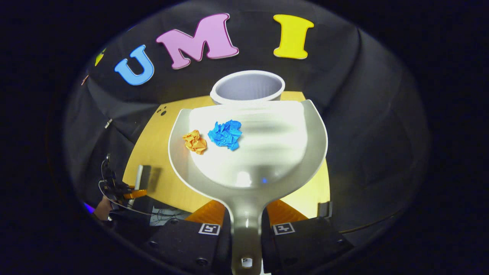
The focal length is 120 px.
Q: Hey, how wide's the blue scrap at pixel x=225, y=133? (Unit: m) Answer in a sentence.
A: In reality, the blue scrap at pixel x=225, y=133 is 0.043 m wide.
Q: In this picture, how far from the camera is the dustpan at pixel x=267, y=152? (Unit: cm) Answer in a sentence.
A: The distance between the lens and the dustpan at pixel x=267, y=152 is 16.3 cm.
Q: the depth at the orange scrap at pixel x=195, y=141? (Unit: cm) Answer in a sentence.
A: Along the camera's viewing axis, the orange scrap at pixel x=195, y=141 is 16.7 cm out.
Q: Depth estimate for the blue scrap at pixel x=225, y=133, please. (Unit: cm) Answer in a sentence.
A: The range from the camera to the blue scrap at pixel x=225, y=133 is 17.0 cm.
